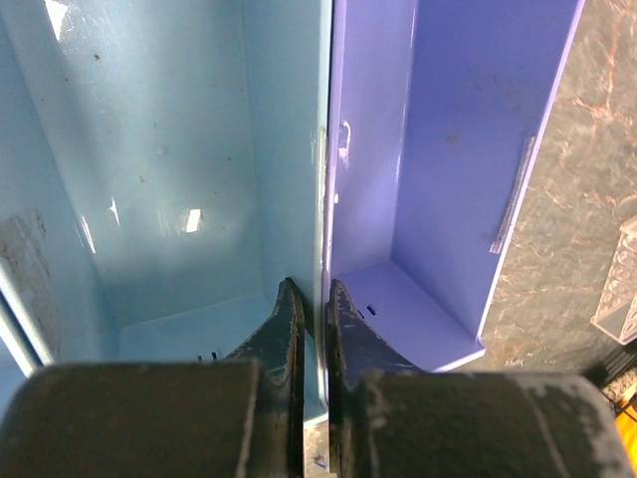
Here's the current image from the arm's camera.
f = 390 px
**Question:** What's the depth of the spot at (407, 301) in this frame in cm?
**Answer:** 19.7 cm

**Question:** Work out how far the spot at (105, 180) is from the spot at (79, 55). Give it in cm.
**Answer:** 4.2 cm

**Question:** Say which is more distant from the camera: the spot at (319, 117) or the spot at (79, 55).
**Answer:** The spot at (79, 55)

